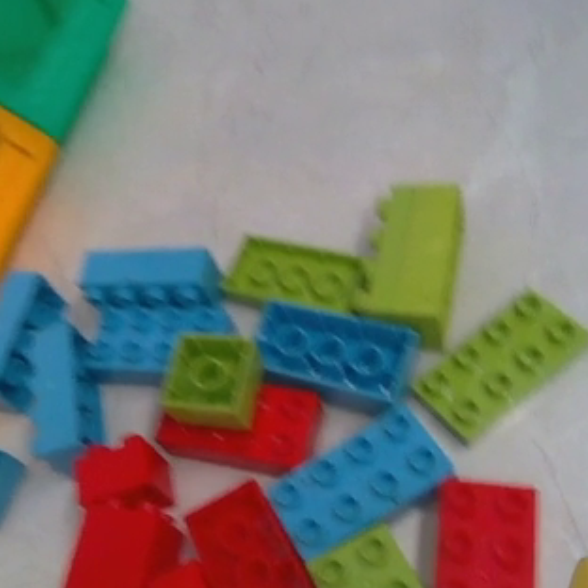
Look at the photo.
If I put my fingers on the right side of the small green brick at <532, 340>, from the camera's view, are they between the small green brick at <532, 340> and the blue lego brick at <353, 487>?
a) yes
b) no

b

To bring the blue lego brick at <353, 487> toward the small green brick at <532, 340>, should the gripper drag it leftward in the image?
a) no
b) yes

a

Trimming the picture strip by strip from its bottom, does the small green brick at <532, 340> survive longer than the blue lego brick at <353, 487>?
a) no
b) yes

b

